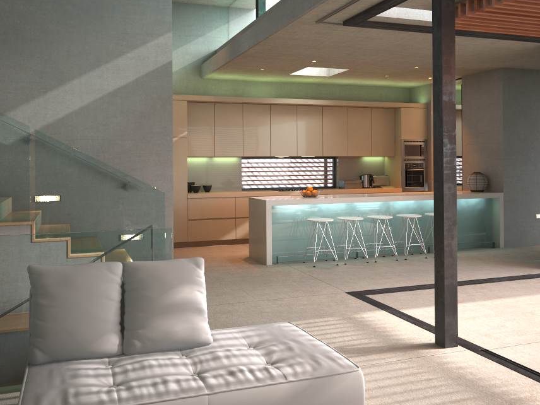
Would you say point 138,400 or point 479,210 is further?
point 479,210

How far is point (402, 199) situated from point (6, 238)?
618 cm

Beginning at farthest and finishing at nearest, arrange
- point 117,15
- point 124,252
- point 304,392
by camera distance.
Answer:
point 117,15 > point 124,252 > point 304,392

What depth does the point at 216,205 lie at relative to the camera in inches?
378

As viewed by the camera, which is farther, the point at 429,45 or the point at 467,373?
the point at 429,45

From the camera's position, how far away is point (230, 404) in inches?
102

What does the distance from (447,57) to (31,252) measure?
3246mm

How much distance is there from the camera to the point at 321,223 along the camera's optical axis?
8218mm

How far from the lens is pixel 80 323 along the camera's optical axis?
2960 millimetres

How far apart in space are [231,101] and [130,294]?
22.4 feet

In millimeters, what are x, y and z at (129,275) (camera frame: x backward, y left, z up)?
(-3149, 785, -407)

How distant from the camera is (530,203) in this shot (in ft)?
30.6

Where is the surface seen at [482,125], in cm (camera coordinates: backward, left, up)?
(-949, -365, 133)

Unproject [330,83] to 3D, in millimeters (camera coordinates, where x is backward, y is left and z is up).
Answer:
(-10691, -1172, 2310)

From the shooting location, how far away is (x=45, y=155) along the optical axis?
18.0 feet

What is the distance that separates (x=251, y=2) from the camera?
880cm

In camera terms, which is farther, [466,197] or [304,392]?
[466,197]

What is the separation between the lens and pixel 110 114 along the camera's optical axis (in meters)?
6.94

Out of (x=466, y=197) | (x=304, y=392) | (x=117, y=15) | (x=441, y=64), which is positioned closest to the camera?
(x=304, y=392)

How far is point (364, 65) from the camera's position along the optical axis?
28.5ft

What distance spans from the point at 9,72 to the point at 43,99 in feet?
1.61

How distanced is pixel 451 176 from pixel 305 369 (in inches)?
84.6

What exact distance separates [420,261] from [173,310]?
18.3 feet
